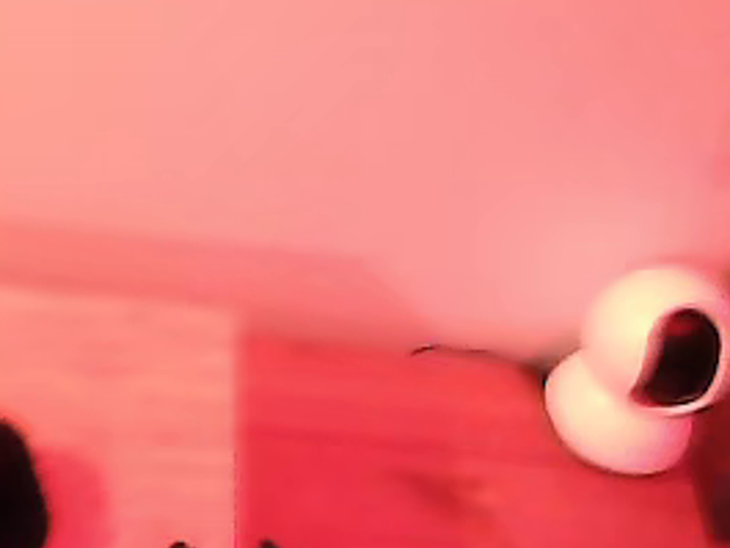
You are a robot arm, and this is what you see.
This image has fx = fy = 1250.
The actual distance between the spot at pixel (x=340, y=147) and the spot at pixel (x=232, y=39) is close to 9 centimeters.
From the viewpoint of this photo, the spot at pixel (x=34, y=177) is 68 centimeters away.
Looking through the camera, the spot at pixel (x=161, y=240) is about 72 centimeters away.
